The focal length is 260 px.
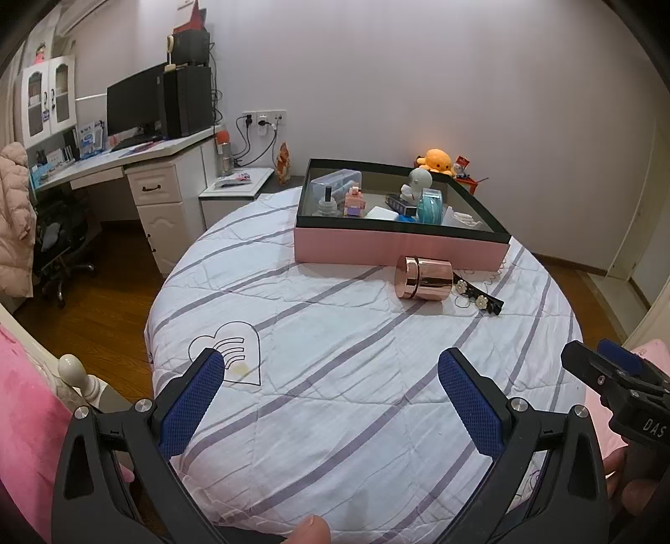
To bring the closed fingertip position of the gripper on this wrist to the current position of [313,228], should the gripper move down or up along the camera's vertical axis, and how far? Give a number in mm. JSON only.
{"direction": "up", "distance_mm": 86}

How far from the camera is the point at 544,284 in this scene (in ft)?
0.96

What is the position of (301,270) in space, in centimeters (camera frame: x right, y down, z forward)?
(-3.0, -0.6, 28.6)

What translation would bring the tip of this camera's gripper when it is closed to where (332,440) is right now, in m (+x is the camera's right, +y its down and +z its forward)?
(0.003, 0.077, 0.019)

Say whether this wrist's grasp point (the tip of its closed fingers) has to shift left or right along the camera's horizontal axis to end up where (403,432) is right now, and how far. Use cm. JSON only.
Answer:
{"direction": "right", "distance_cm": 5.3}

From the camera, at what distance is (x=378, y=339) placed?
22.0 centimetres

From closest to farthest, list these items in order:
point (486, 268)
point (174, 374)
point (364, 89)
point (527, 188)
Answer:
1. point (174, 374)
2. point (486, 268)
3. point (364, 89)
4. point (527, 188)

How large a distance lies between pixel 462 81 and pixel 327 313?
1518 mm

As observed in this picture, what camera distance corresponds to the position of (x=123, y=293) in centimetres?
115.2

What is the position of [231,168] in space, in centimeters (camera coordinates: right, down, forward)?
(-54.7, -60.4, 128.5)

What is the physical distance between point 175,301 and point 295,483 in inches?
8.08

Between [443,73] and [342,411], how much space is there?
155.2cm

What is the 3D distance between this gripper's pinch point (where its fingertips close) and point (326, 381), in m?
0.07

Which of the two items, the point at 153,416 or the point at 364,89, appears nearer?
the point at 153,416

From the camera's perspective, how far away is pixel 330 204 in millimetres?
296

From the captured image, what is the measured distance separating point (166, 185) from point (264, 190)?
48.7 cm

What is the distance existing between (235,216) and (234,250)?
93 mm

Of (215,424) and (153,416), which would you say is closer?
(153,416)

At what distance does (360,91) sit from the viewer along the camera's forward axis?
3.581 ft

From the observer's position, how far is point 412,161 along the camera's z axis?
1.32 meters

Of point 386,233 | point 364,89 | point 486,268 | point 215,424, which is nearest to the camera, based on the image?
point 215,424

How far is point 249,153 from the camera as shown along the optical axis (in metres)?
1.32

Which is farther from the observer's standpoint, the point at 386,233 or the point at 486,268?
the point at 486,268

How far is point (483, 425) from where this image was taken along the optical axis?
0.06 m

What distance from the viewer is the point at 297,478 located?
127 millimetres

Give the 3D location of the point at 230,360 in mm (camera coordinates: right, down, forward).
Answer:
(-80, 69, 192)

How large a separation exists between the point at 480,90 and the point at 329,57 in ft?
2.80
